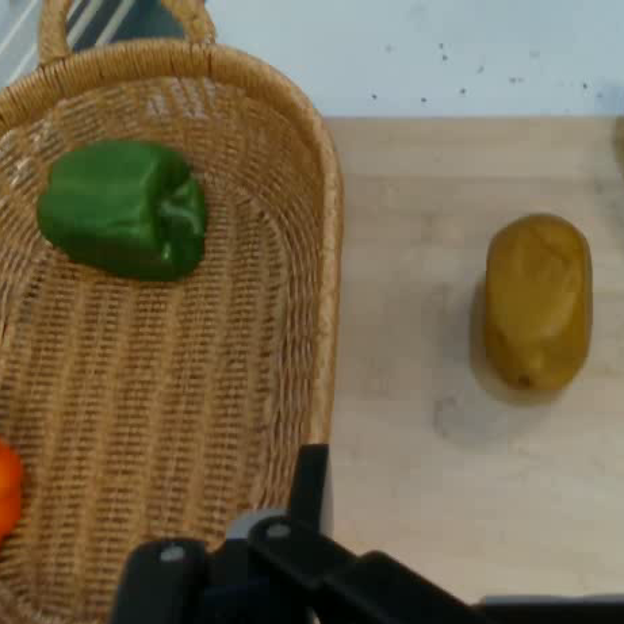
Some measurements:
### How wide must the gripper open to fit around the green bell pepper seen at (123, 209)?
Around 9.1 cm.

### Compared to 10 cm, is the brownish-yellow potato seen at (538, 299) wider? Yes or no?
No.

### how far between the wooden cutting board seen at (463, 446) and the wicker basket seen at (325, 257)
Around 11.9 cm.

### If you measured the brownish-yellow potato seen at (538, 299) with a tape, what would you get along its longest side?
Around 8.8 cm.

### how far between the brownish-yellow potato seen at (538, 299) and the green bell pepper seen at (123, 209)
Around 22.0 cm.

